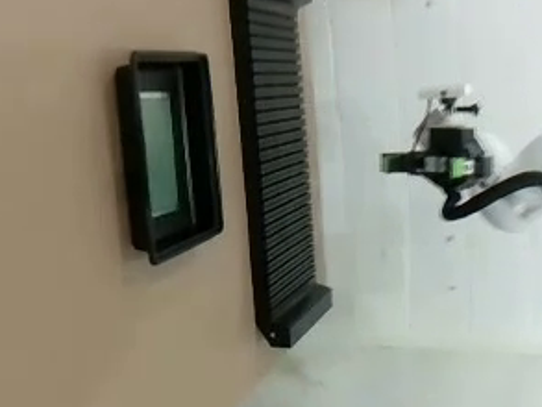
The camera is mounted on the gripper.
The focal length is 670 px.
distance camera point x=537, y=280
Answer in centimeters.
approx. 185.4cm

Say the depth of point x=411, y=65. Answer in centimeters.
approx. 192.2cm

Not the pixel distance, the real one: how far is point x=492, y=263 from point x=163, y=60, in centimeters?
approx. 153.6cm

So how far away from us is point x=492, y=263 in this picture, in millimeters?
approx. 1902mm

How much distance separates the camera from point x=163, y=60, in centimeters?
approx. 59.7cm

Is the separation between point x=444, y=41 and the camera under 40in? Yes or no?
no

